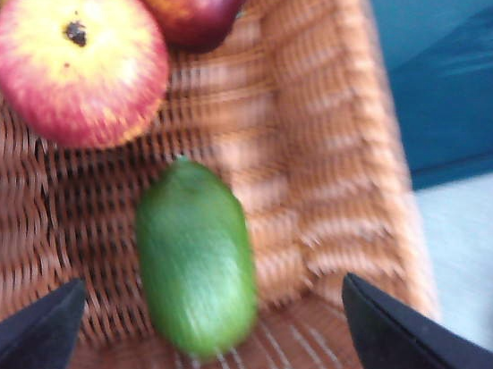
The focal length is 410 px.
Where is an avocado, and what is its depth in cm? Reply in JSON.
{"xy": [195, 259], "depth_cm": 16.2}
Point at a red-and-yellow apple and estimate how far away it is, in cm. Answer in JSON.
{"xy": [79, 60], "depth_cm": 15.1}
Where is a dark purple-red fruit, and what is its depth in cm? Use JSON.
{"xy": [191, 5], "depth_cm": 17.8}
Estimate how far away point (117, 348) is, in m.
0.206
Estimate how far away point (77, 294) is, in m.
0.117
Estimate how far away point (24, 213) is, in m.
0.195
